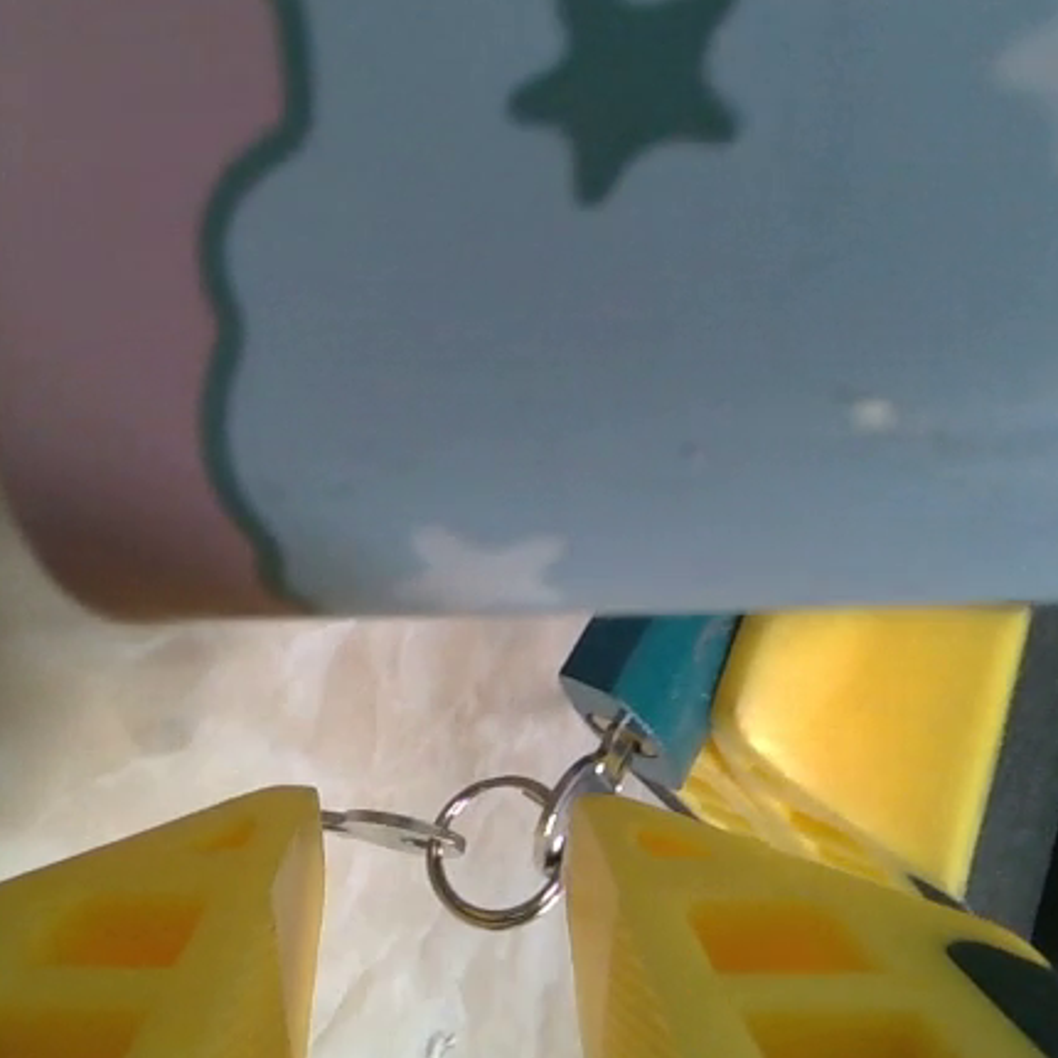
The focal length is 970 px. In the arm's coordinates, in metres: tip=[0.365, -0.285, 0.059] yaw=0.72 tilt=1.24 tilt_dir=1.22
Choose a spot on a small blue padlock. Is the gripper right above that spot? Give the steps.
Small blue padlock: at (655, 668)
Where the gripper would land: (98, 787)
Error right in the image ~ 0.012 m
Error up in the image ~ 0.016 m
Image right, in the arm's axes = (cos(yaw), sin(yaw)) = (cos(0.72), sin(0.72)) = (0.752, 0.659)
Image up, in the arm's axes = (-sin(yaw), cos(yaw)) = (-0.659, 0.752)
Move = error right * image right + error up * image up = 0.012 * (0.752, 0.659) + 0.016 * (-0.659, 0.752) = (-0.002, 0.020) m
Target = tip + move = (0.365, -0.285) + (-0.002, 0.020) = (0.363, -0.265) m
Length of the move = sqrt((-0.002)**2 + 0.020**2) = 0.02010 m
Lined up (within 0.02 m)? 0.02010 >= 0.02, so no
